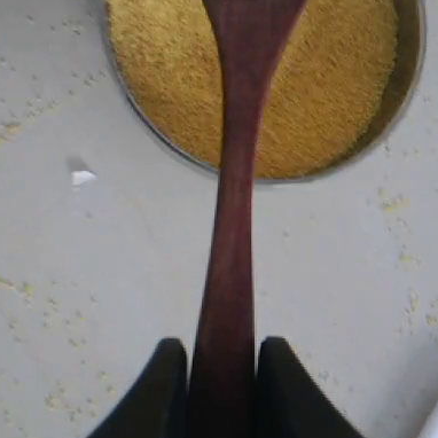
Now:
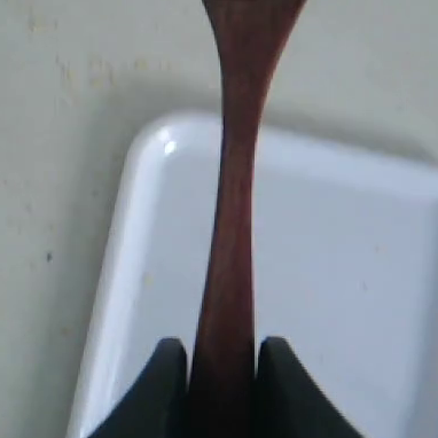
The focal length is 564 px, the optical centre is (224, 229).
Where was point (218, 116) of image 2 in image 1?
out of view
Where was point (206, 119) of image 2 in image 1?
out of view
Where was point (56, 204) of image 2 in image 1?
[367, 417]
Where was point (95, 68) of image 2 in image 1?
[435, 316]
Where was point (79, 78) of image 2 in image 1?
[420, 320]
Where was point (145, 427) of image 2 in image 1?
on the gripper
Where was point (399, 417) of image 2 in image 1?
out of view
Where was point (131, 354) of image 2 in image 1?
out of view
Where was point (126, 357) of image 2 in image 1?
out of view
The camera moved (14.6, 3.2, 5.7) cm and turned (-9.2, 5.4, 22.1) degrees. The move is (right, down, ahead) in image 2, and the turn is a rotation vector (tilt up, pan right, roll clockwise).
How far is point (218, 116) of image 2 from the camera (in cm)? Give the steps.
Same point in image 1: out of view, so can't triangulate
Depth ≈ 27.5 cm
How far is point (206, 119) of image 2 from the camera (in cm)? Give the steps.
Same point in image 1: out of view, so can't triangulate
Depth ≈ 26.9 cm
